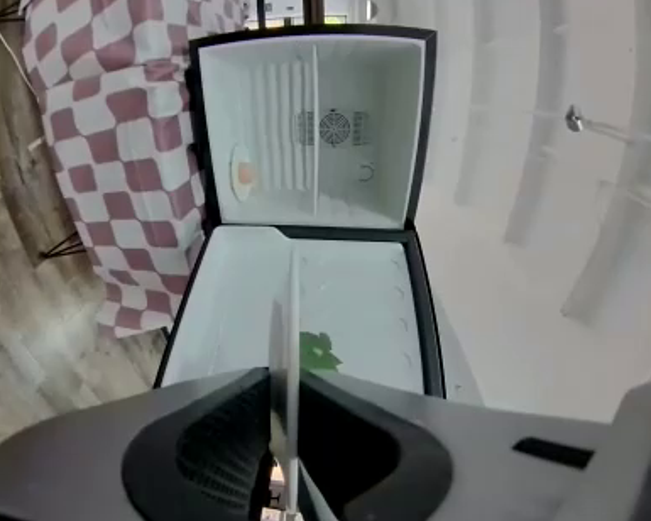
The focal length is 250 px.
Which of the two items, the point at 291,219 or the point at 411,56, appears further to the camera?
the point at 291,219

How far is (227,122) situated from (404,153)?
0.401m

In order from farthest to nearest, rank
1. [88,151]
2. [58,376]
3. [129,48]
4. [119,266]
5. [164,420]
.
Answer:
[58,376], [119,266], [88,151], [129,48], [164,420]

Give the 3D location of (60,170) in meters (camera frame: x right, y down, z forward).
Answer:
(-0.581, -0.200, 0.362)

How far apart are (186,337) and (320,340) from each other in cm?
20.9

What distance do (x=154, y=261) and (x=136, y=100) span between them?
1.115 ft

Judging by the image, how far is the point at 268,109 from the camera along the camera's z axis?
59.3 centimetres

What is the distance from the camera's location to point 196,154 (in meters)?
0.479

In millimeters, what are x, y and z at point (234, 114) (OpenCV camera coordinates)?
(-215, -362, 542)

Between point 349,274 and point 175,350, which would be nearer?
point 175,350

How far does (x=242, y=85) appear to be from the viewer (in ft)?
1.811

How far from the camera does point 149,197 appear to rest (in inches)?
16.05

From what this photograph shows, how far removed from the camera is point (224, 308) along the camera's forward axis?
416 mm

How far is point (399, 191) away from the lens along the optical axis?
0.550 meters

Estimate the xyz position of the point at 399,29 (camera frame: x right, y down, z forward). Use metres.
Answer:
(0.146, -0.395, 0.349)

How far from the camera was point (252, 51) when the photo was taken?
0.381 m

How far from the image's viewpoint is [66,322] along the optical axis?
73.0cm

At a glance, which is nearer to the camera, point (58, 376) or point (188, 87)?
point (188, 87)

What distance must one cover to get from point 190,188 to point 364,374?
0.479 meters

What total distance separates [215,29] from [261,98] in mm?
227

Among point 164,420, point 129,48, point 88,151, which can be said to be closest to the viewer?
point 164,420

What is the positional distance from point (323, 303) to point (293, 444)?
1.137ft

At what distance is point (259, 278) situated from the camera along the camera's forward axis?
0.456 m
